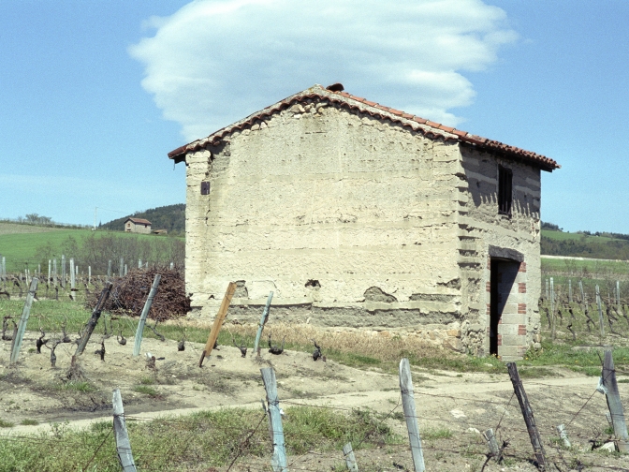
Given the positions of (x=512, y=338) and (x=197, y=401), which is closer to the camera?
(x=197, y=401)

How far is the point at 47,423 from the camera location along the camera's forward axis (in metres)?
9.10

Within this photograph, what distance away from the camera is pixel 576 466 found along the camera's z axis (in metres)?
8.75

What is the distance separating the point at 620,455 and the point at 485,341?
25.7ft

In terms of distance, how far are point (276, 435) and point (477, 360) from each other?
9541mm

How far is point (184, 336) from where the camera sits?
15885 millimetres

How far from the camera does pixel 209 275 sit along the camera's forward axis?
18.5m

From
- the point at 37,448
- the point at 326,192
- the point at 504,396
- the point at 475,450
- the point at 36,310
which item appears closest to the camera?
the point at 37,448

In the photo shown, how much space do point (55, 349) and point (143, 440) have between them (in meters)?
5.52

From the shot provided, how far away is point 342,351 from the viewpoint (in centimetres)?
1552

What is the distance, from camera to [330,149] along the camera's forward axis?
17.5 m

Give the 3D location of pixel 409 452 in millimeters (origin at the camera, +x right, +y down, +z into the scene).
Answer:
(1142, 2603, 9089)

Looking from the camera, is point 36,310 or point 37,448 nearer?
point 37,448

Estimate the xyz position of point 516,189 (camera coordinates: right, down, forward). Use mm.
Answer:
(4967, -1141, 18577)

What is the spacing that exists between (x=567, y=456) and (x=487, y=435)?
4.66 feet

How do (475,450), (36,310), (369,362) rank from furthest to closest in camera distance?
(36,310) > (369,362) > (475,450)

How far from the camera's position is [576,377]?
15.6m

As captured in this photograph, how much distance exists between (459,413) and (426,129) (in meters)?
7.27

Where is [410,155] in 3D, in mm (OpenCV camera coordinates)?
(2124, -1772, 16742)

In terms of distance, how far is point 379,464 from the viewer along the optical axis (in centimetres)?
848

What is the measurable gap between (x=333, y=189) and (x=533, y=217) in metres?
5.80

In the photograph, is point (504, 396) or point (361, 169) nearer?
point (504, 396)

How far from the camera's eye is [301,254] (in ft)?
57.7
